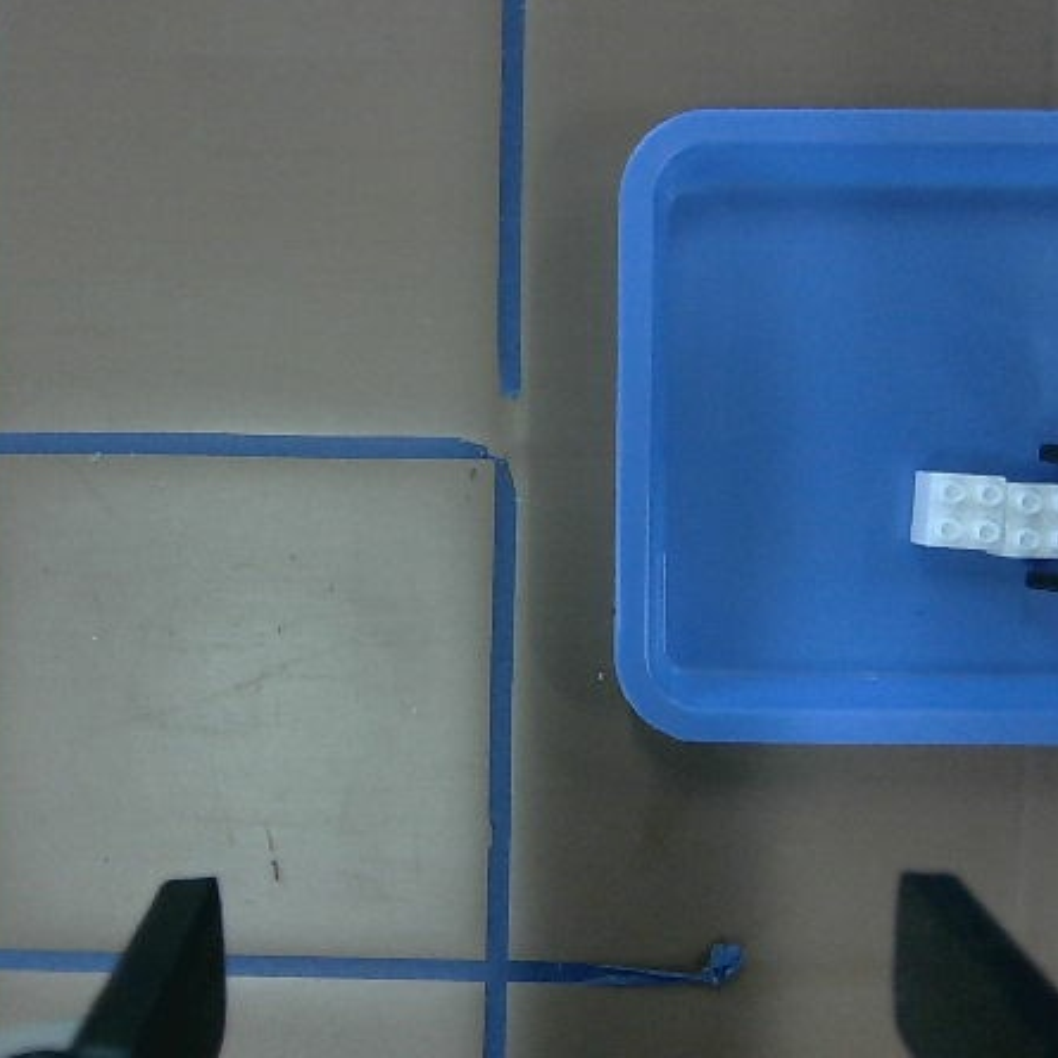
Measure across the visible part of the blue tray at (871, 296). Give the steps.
True size ≈ 26.5 cm
Edges: (924, 112), (924, 740)
Size in pixels = 740 − 112 = 628 px
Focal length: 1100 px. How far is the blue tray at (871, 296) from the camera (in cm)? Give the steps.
Depth = focal length × true size ÷ size in pixels = 1100 × 26.5 ÷ 628 = 46.4 cm
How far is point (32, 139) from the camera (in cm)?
50.1
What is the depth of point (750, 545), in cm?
49.9
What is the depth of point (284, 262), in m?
0.502
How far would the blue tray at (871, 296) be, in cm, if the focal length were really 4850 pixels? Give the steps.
Depth = focal length × true size ÷ size in pixels = 4850 × 26.5 ÷ 628 = 204.7 cm
